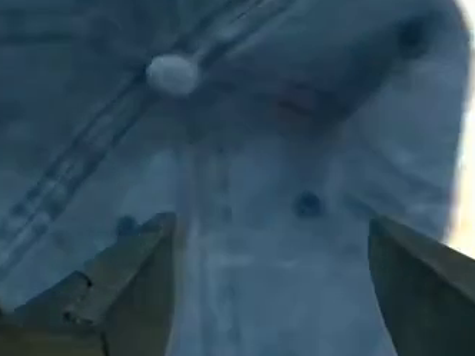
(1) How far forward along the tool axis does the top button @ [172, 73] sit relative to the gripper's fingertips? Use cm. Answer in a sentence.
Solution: Projected onto the approach axis, the distance from the fingertips to the top button @ [172, 73] comes to 5.4cm.
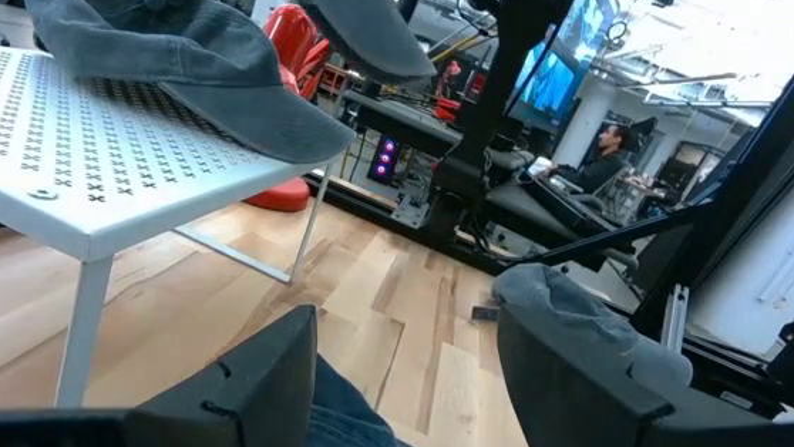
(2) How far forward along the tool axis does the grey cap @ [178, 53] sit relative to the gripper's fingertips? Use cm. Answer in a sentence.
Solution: Projected onto the approach axis, the distance from the fingertips to the grey cap @ [178, 53] comes to 25.3cm.
